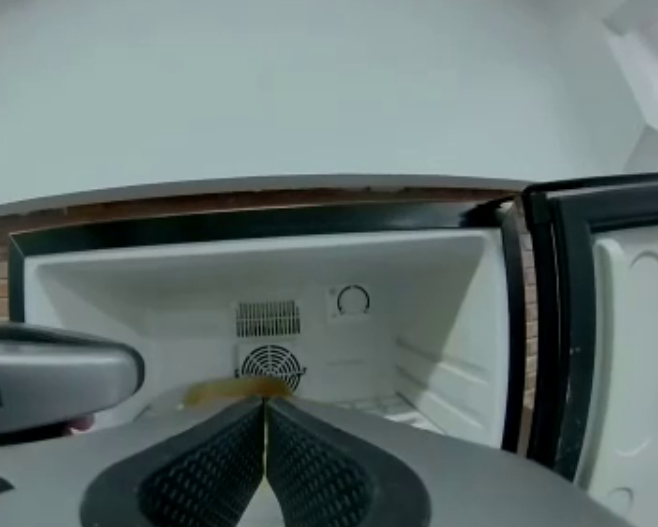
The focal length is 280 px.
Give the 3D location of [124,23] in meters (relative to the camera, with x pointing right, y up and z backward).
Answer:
(-0.562, 0.711, -0.531)

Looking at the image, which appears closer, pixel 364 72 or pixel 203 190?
pixel 203 190

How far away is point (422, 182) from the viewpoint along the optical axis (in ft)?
2.45

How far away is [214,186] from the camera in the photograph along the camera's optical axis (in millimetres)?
601

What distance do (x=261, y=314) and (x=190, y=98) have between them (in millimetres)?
557

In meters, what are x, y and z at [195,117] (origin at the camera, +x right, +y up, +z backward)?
(-0.302, 0.347, -0.567)

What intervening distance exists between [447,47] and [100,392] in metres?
1.12

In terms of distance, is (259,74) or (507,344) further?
(259,74)

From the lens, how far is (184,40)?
22.49 inches

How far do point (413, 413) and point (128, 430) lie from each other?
33.8 centimetres

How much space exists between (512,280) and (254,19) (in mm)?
874

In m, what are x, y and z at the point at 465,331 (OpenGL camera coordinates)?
(0.123, -0.060, -0.246)

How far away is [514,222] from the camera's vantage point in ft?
0.70

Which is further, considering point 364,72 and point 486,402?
point 364,72

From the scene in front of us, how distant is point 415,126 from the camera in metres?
0.70

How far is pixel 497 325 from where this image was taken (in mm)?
213

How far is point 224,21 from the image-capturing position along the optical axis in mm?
601

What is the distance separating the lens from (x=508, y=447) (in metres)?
0.20

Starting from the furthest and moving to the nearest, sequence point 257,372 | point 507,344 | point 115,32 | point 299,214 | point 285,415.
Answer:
point 115,32
point 257,372
point 507,344
point 299,214
point 285,415

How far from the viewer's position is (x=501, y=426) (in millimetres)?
206

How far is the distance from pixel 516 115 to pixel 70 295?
3.843 feet

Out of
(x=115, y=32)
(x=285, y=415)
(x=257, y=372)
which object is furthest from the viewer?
(x=115, y=32)

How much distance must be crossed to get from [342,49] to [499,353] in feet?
2.65
